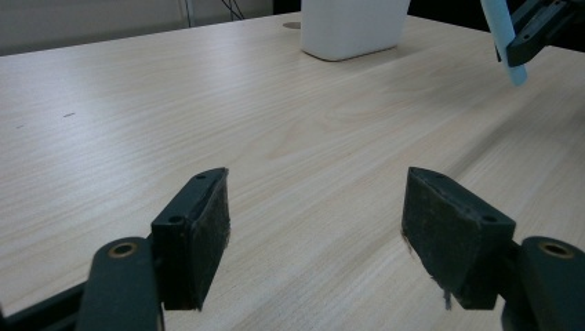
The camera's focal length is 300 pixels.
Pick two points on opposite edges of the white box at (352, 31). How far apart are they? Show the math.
Physical span ≈ 14.3 cm
Opposite edges: (301, 31), (400, 31)
Apparent span = 400 - 301 = 99 px
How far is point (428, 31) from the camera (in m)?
0.601
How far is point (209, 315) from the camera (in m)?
0.127
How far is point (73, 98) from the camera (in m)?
0.284
